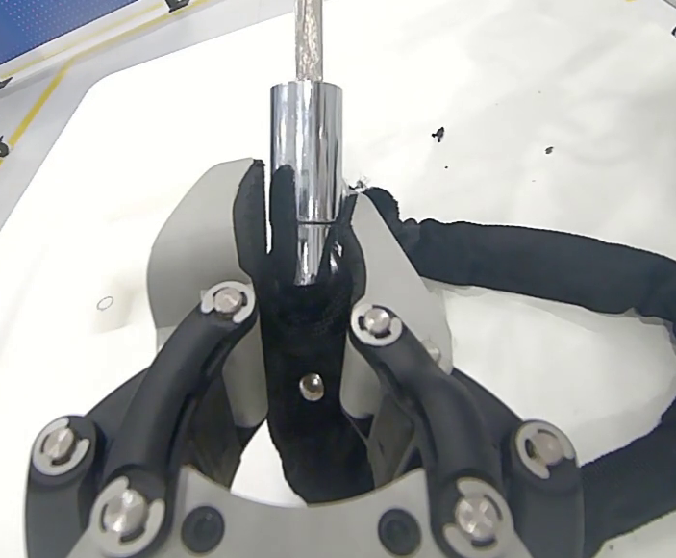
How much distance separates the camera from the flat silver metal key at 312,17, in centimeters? 11.2 centimeters, roughly.
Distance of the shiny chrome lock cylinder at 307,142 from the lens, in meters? Somewhere near 0.118 meters.
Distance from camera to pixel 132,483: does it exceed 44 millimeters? Yep
